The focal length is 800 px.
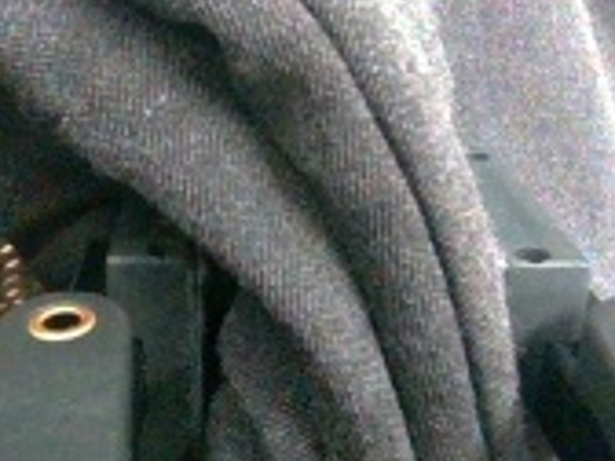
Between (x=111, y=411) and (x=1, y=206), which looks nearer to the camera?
(x=111, y=411)

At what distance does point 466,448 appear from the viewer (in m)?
0.07

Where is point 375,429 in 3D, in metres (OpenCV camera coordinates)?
(0.006, 0.018, 0.073)

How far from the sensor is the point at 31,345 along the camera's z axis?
66 mm

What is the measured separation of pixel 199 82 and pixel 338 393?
30 millimetres

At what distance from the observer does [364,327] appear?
7.3 centimetres

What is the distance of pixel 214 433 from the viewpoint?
8.0 centimetres

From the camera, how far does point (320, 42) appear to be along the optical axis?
0.07 meters

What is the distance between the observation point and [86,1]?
2.63 inches

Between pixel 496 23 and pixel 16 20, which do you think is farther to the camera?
pixel 496 23

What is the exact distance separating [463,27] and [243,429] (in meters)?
0.08

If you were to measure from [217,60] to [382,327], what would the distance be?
0.03m

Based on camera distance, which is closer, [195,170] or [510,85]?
[195,170]

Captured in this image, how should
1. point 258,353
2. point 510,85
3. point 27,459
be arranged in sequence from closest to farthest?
point 27,459 < point 258,353 < point 510,85

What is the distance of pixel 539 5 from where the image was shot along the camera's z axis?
13.9 centimetres

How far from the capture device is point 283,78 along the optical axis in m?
0.07

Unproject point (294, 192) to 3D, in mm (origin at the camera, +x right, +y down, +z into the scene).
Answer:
(-1, -4, 71)

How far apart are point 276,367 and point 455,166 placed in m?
0.03

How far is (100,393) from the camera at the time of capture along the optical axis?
62 mm

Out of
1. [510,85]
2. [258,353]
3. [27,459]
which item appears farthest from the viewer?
[510,85]

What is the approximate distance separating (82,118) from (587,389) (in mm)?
50

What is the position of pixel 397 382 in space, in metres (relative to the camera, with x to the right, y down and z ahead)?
(0.008, 0.014, 0.075)
